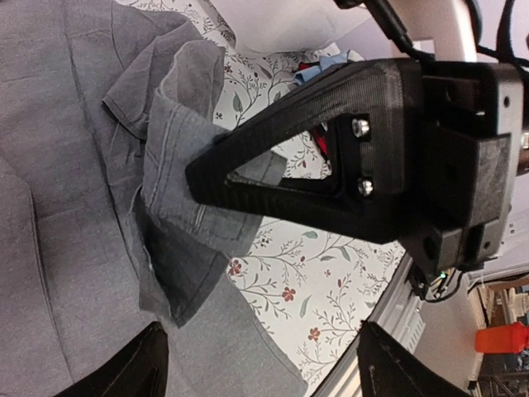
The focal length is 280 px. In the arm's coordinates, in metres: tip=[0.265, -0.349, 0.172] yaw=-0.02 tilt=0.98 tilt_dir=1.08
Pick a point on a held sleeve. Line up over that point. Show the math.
Held sleeve: pixel (178, 165)
Going straight down, the gripper lands at: (158, 314)
Error right in the image ≈ -0.035 m (as if seen from straight overhead; perspective puts the point's pixel right of the landing spot)
Error up in the image ≈ 0.062 m
Image right, in the arm's axes = (cos(yaw), sin(yaw)) = (cos(-0.02), sin(-0.02)) = (1.000, -0.020)
Image up, in the arm's axes = (-sin(yaw), cos(yaw)) = (0.020, 1.000)
Move = error right · image right + error up · image up = -0.035 · (1.000, -0.020) + 0.062 · (0.020, 1.000) = (-0.034, 0.063) m
Goal = tip + move = (0.265, -0.349) + (-0.034, 0.063) = (0.231, -0.286) m
Distance to move = √((-0.034)² + 0.063²) = 0.072 m
Lined up before the move (within 0.02 m)? 0.072 ≥ 0.02, so no
